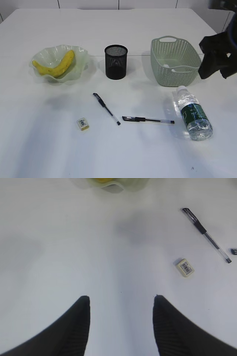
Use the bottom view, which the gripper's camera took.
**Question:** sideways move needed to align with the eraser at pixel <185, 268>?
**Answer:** 12.8 cm to the right

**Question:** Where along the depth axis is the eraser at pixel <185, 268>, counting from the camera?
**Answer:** 36.3 cm

